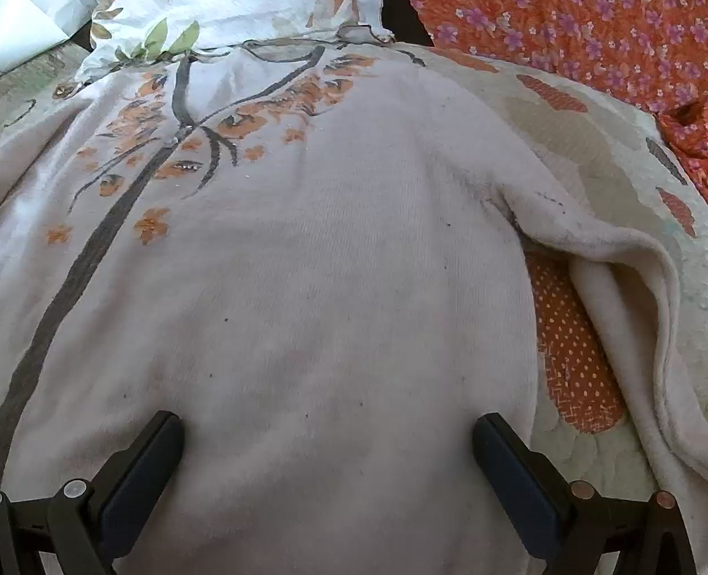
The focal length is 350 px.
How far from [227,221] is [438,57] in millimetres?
326

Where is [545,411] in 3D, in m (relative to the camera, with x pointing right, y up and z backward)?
(0.075, -0.046, -0.114)

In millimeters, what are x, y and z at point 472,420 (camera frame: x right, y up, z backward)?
(42, -45, -110)

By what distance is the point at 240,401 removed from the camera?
107mm

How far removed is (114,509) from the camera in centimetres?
5.4

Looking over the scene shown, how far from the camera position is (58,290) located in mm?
126

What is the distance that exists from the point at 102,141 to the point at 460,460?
0.325 meters

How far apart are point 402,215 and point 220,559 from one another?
0.505ft

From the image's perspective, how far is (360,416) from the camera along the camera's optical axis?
10.8 cm

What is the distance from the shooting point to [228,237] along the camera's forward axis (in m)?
0.146

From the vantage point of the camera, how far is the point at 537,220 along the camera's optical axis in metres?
0.136

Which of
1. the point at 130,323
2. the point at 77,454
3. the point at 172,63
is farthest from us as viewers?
the point at 172,63

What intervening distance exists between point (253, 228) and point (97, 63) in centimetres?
45.0

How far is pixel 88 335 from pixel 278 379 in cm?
8.5

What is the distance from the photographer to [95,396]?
0.330 ft

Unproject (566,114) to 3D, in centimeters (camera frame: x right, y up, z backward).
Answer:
(21.8, 17.9, -27.4)

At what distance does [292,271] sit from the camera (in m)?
0.140

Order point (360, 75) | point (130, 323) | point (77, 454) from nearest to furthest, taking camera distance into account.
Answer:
1. point (77, 454)
2. point (130, 323)
3. point (360, 75)

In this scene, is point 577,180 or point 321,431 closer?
point 321,431

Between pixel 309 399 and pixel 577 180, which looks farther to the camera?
pixel 577 180

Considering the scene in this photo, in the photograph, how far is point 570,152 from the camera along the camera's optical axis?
233 mm

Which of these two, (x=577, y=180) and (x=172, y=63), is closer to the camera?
(x=577, y=180)

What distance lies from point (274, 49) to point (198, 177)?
0.252 metres
